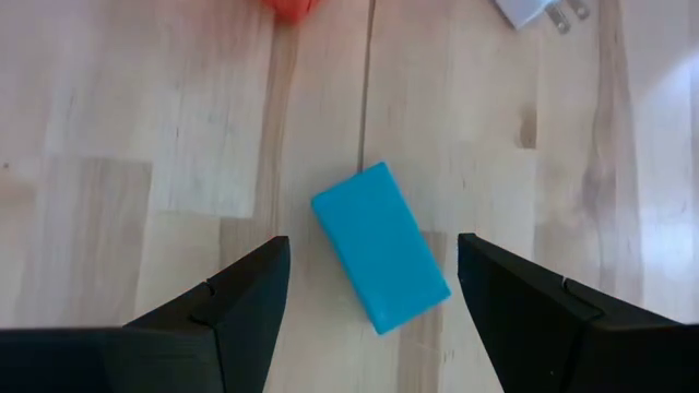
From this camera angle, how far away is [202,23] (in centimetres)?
15.9

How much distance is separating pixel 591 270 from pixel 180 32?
0.222 metres

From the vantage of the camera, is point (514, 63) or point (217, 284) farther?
point (514, 63)

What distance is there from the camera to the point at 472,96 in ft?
0.566

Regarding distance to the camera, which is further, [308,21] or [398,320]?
[308,21]

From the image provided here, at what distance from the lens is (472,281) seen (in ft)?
0.312

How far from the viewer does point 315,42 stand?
16.5 centimetres

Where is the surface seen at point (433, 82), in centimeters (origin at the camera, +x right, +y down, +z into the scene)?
(4.1, -5.3, 17.1)

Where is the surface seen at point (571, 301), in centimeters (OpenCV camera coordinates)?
(4.1, 2.0, 6.4)

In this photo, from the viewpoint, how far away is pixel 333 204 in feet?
0.467

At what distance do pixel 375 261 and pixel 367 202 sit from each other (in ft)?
0.078

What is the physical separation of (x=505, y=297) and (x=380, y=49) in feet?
0.423

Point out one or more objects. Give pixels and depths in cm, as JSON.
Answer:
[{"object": "teal block", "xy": [380, 246], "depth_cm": 14.3}]

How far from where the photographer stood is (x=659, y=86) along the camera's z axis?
0.187m

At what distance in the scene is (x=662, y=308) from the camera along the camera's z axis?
17.5 centimetres

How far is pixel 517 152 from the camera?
17.3 centimetres

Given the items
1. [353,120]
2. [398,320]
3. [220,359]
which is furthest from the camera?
[353,120]

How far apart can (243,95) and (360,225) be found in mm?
78
